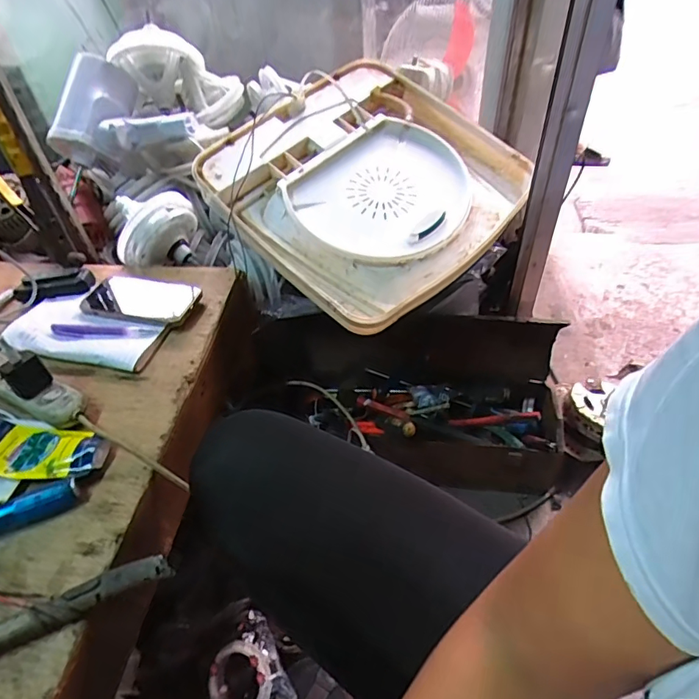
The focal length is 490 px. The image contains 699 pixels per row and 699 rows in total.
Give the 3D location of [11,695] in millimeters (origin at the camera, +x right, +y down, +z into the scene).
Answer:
(-266, 273, 385)

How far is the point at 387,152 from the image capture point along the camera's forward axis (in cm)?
77.9

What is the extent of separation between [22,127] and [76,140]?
143 millimetres

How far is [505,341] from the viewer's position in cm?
82.4

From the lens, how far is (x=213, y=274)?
749mm

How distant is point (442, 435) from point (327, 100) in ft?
1.810

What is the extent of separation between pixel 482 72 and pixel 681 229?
101.7cm

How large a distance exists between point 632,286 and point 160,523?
1.239 m

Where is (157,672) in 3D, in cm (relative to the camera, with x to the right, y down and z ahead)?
(-26.1, 43.9, 66.4)

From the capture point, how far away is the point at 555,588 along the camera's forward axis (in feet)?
0.792

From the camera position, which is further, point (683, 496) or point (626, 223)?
point (626, 223)

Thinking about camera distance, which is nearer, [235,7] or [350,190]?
[350,190]

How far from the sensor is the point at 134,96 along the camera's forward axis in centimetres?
88.8

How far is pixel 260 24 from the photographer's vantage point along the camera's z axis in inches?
39.71

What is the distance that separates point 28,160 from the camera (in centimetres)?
70.2

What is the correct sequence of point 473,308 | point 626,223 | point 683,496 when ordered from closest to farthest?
point 683,496
point 473,308
point 626,223

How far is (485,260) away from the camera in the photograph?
782mm

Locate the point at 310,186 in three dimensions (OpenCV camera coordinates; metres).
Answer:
(-0.059, -0.243, 0.730)

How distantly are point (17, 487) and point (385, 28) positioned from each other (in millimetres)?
1360

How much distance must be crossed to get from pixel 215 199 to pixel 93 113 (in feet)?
1.042

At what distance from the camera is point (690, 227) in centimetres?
150.3

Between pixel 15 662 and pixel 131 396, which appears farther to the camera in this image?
pixel 131 396

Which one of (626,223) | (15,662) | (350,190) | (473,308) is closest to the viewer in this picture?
(15,662)
